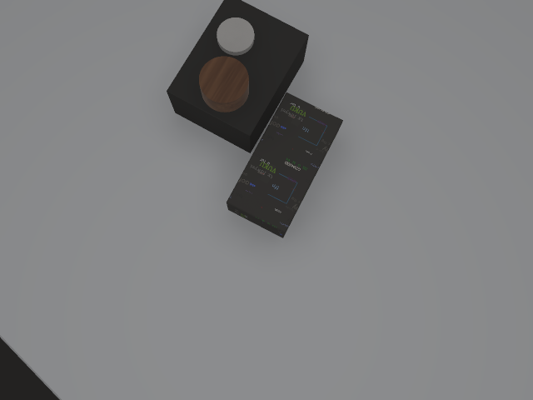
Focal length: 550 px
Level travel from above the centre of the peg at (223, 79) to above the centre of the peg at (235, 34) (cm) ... 4.9
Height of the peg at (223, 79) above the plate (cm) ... 2.1
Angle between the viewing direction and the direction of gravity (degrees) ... 11
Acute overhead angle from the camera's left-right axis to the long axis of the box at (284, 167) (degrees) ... 63
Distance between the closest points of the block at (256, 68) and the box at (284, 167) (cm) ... 0.6
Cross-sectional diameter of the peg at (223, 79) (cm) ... 4.1
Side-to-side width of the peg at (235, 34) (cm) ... 3.2
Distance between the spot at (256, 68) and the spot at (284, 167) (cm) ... 8.9
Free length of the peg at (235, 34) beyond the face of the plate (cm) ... 0.6
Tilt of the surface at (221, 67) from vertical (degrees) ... 90
